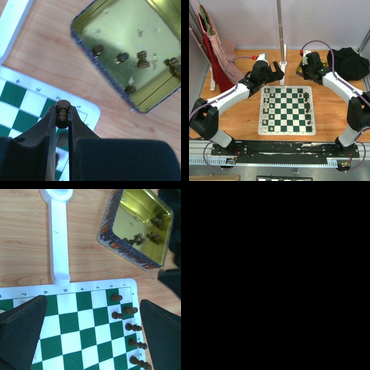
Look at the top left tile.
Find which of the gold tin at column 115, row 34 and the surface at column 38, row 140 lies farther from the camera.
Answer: the gold tin at column 115, row 34
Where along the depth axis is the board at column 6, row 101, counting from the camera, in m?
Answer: 0.260 m
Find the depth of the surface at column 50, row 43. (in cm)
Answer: 26.5 cm
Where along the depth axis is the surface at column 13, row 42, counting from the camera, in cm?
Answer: 25.1 cm
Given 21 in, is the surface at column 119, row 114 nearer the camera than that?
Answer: yep
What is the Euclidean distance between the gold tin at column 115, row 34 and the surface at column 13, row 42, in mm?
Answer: 169 mm
